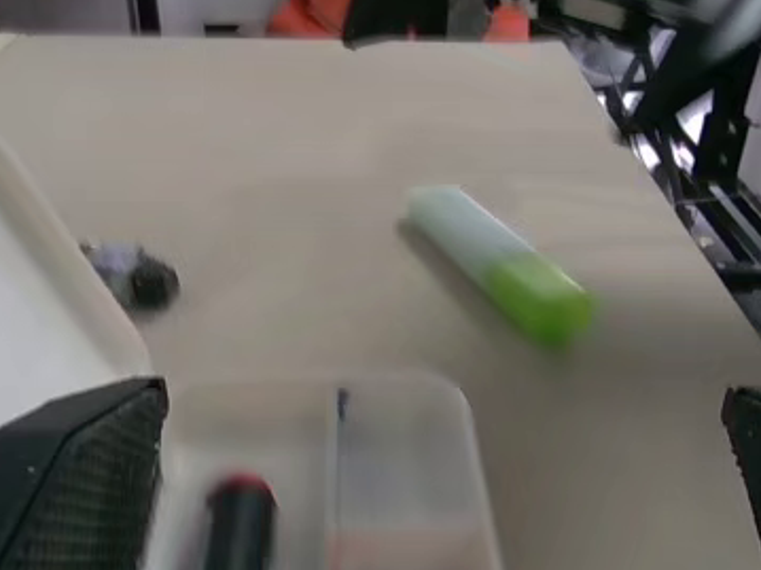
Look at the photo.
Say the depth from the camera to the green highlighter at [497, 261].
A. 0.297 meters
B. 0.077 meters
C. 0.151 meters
A. 0.297 meters
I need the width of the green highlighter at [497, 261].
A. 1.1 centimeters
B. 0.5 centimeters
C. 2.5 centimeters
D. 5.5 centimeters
C. 2.5 centimeters
